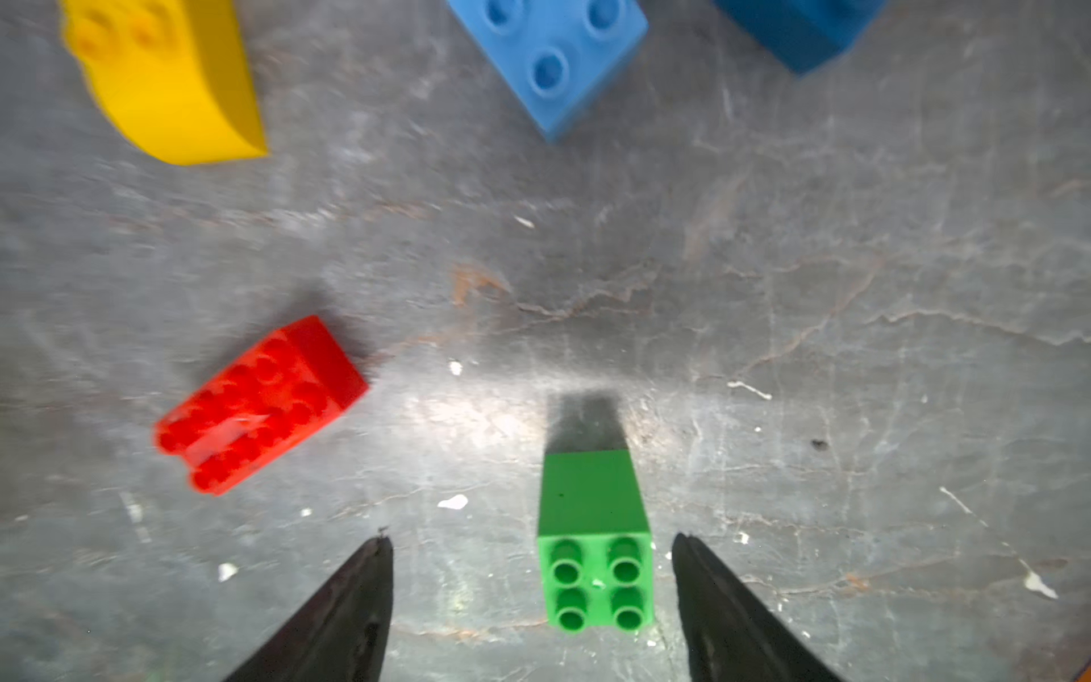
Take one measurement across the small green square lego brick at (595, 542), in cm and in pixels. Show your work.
Actual size ≈ 3.1 cm
Edges: (539, 546), (650, 539)
Size in the image = sqrt((650 - 539)^2 + (546 - 539)^2) = 111 px
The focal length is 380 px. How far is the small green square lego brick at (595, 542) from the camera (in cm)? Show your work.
Distance from the camera = focal length * actual size / size in the image = 380 * 3.1 / 111 = 10.6 cm
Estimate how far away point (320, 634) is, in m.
0.065
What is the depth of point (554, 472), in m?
0.132
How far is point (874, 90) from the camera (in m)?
0.103
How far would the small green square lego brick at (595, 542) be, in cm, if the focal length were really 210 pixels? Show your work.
Distance from the camera = focal length * actual size / size in the image = 210 * 3.1 / 111 = 5.9 cm
